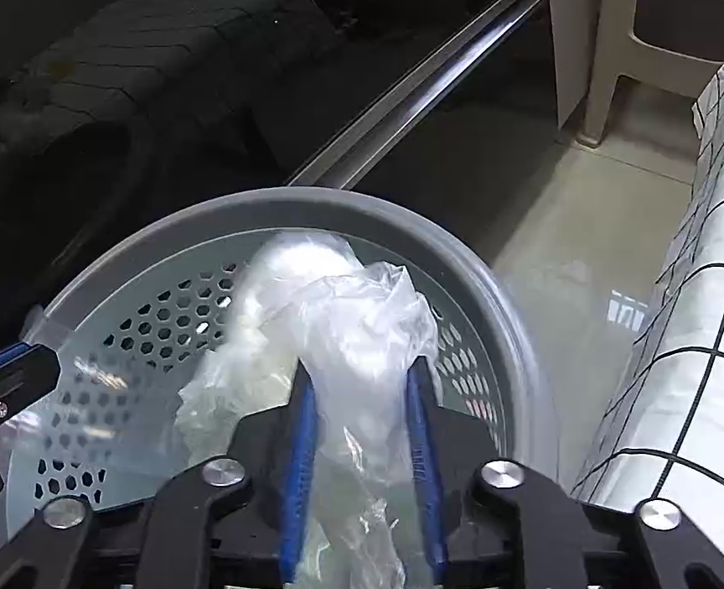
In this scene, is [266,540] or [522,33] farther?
[522,33]

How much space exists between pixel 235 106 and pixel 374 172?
170 mm

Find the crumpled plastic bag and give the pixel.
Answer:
[333,323]

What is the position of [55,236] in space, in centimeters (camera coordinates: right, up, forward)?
(-17.7, 3.1, 25.9)

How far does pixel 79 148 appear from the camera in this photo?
24.8 cm

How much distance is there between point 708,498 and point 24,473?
302 mm

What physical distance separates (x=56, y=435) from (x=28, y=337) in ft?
0.188

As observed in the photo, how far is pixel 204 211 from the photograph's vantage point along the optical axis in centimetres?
26.2

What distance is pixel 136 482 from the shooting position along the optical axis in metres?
0.284

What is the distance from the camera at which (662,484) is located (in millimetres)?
146

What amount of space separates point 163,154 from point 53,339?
129 mm

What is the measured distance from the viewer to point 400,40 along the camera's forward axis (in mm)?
406

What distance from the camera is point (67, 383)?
0.836 feet

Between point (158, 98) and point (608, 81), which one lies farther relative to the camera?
point (608, 81)

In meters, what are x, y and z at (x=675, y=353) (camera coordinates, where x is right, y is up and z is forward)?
(0.127, -0.026, 0.181)

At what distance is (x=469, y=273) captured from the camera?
196mm

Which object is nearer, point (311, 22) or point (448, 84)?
point (311, 22)

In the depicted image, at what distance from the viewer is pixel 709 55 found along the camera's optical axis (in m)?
0.594
